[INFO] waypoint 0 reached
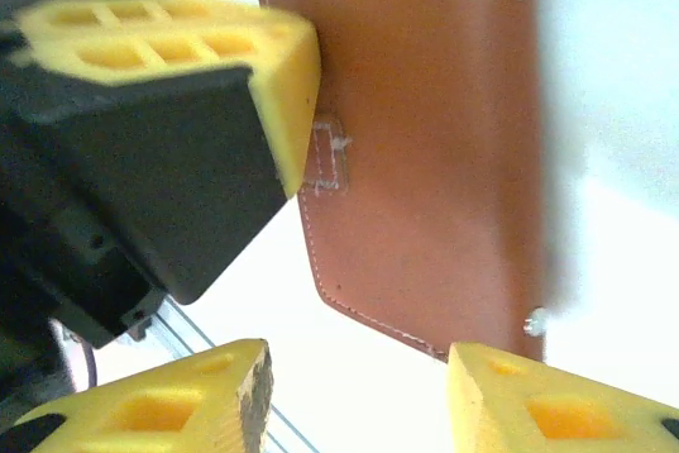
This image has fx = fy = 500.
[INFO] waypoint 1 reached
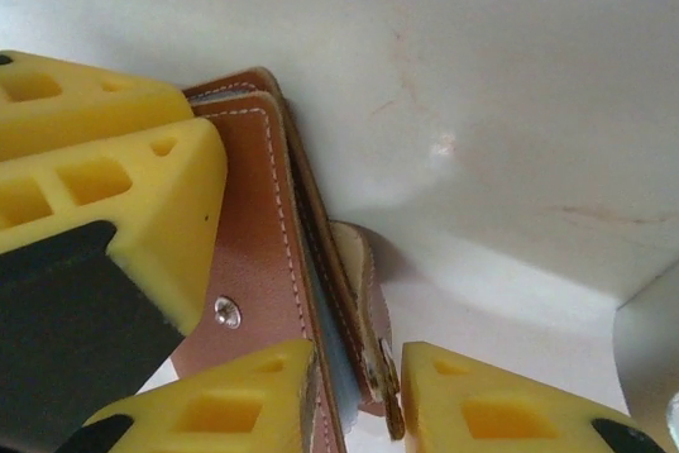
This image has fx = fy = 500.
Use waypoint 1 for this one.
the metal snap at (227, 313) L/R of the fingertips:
left
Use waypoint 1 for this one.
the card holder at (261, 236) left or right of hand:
left
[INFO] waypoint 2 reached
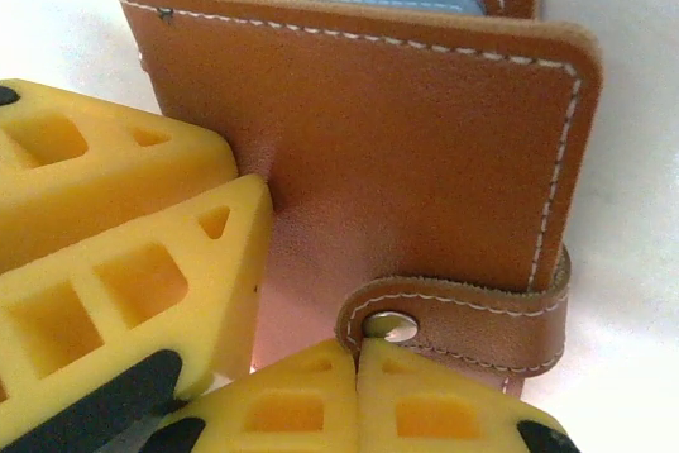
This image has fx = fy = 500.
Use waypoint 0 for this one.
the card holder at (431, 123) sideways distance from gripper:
1.6 cm right
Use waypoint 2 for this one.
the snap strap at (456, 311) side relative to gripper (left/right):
right
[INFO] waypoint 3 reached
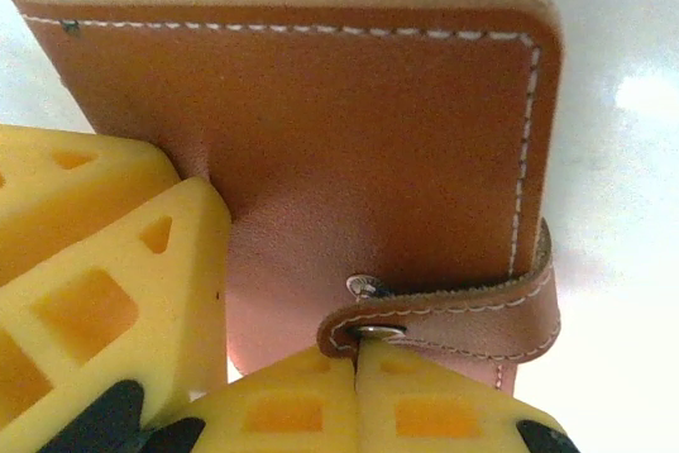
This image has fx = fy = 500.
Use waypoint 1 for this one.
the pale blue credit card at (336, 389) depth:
12.4 cm
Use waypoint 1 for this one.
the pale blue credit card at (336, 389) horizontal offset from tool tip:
0.6 cm left
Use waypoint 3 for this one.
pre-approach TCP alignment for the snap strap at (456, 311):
1.5 cm right and 2.1 cm up
